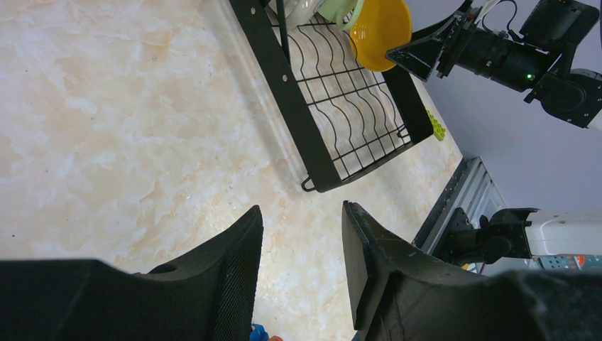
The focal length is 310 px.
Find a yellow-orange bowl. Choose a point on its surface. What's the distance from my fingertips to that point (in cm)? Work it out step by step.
Where the fingertips would meet: pixel (306, 210), depth ≈ 14.9 cm
Yellow-orange bowl: pixel (381, 30), depth ≈ 51.6 cm
Ahead = object depth − fingertip depth = 51.6 − 14.9 = 36.7 cm
Right of the fingertips ≈ 12.8 cm
Down from the fingertips ≈ -25.6 cm
Distance = √(ahead² + right² + down²) = √(36.7² + 12.8² + (-25.6)²) = 46.5 cm
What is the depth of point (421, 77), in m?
0.480
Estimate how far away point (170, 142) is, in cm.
33.8
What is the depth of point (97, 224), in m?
0.279
